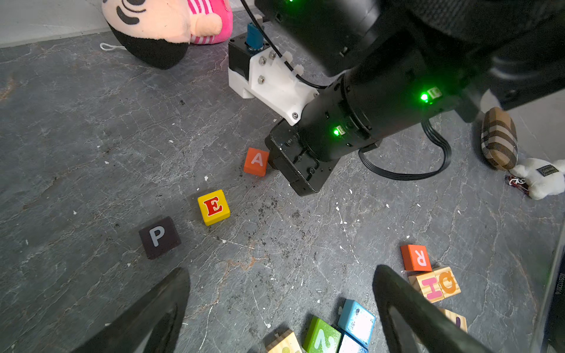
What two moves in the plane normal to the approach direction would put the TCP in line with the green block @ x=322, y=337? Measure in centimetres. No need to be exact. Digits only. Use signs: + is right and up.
4, -14

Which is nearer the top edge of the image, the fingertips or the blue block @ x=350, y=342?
the fingertips

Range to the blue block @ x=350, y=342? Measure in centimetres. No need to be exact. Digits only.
20

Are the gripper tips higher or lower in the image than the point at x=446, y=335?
higher

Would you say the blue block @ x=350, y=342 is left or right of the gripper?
right

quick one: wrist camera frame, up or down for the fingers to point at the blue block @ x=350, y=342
down

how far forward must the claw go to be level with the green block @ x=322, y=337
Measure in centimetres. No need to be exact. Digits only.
4

